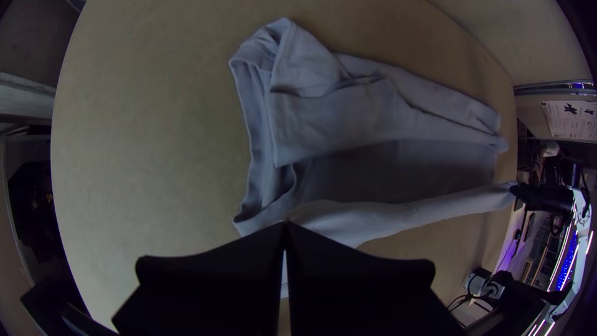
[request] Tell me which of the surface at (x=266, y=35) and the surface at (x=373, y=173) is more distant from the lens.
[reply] the surface at (x=373, y=173)
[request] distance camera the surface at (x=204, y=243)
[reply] ~23.1 centimeters
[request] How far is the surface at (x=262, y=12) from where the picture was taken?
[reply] ~21.9 centimeters
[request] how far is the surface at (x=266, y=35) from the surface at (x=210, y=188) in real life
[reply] ~18.2 centimeters
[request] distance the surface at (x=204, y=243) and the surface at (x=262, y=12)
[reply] ~29.6 centimeters
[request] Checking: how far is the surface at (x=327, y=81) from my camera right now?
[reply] ~21.5 centimeters
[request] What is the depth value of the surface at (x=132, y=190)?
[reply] ~20.7 centimeters
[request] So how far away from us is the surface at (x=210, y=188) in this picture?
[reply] ~22.7 centimeters
